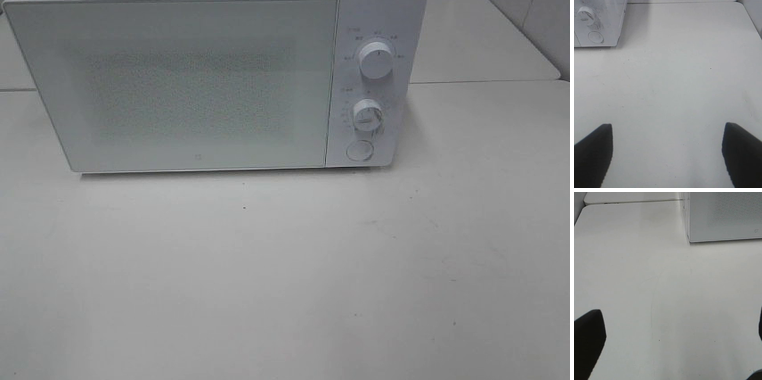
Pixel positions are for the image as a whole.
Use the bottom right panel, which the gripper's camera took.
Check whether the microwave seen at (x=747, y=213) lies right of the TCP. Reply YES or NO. YES.
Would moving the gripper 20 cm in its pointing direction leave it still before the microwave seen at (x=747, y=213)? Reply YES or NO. YES.
